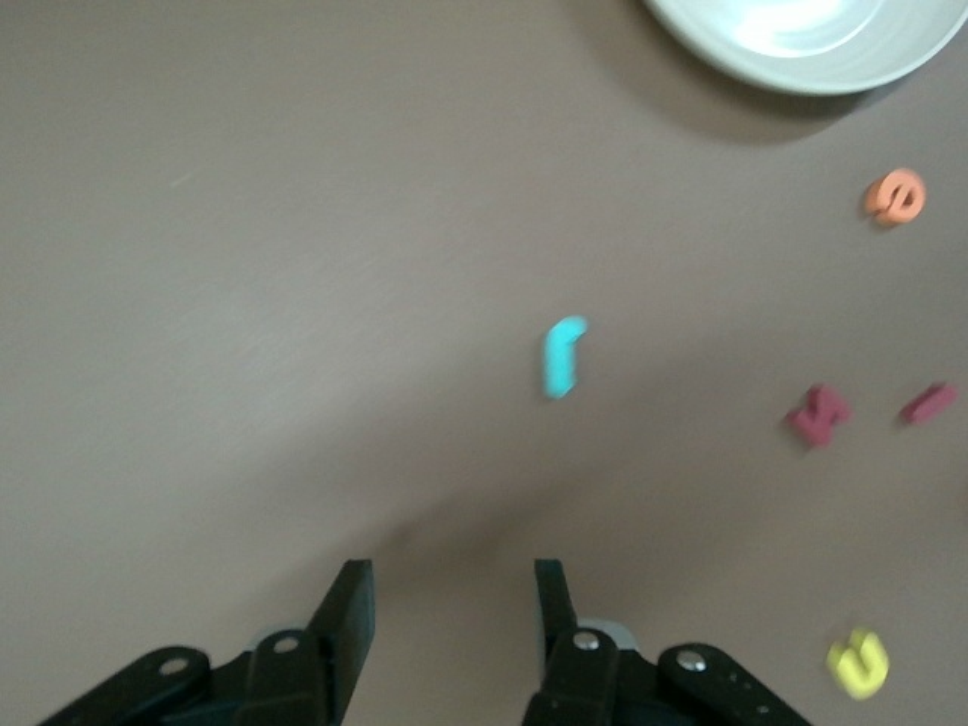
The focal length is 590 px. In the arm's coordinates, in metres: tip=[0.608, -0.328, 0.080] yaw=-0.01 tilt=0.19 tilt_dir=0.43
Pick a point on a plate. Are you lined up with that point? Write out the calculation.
Plate: at (794, 46)
Going straight down, the gripper lands at: (430, 513)
Offset right in the image ≈ 0.184 m
Offset up in the image ≈ 0.216 m
Image right, in the arm's axes = (cos(yaw), sin(yaw)) = (cos(-0.01), sin(-0.01)) = (1.000, -0.010)
Image up, in the arm's axes = (-sin(yaw), cos(yaw)) = (0.010, 1.000)
Move = offset right * image right + offset up * image up = 0.184 * (1.000, -0.010) + 0.216 * (0.010, 1.000) = (0.186, 0.214) m
New position = tip + move = (0.608, -0.328) + (0.186, 0.214) = (0.794, -0.114) m
Distance to move = sqrt(0.186^2 + 0.214^2) = 0.284 m
Lined up (within 0.02 m)? 0.284 >= 0.02, so no
